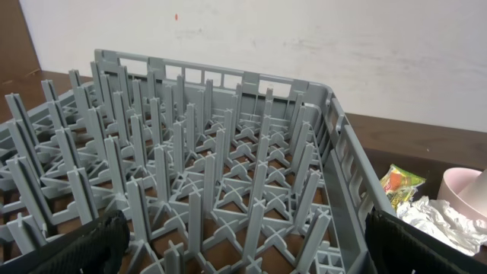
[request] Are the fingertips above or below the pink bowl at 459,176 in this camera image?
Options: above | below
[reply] below
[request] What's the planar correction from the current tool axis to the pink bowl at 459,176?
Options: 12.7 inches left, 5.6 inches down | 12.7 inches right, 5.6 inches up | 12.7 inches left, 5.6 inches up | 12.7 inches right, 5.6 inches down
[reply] 12.7 inches right, 5.6 inches down
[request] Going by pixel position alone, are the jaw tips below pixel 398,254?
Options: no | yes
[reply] no
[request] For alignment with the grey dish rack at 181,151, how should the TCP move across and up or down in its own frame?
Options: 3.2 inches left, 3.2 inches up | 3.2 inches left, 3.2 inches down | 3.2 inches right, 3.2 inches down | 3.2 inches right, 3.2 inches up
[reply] 3.2 inches left, 3.2 inches down
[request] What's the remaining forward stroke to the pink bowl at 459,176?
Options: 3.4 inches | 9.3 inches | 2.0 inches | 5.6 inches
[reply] 9.3 inches
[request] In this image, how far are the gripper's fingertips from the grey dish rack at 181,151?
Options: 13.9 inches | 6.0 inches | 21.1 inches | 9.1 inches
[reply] 9.1 inches
